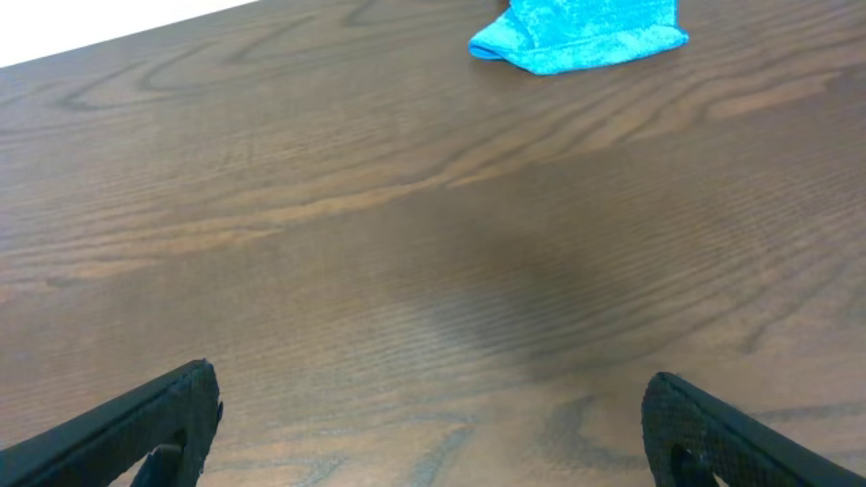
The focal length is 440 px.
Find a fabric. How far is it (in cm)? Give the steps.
Location: (555, 35)
Opposite edges: (474, 37), (688, 37)
Size in pixels = 688 − 474 = 214 px
Physical size ≈ 19.1 cm
Distance = focal length × physical size / size in pixels = 440 × 19.1 / 214 = 39.3 cm
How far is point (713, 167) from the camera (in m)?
0.338
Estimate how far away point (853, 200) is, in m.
0.310
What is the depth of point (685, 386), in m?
0.082
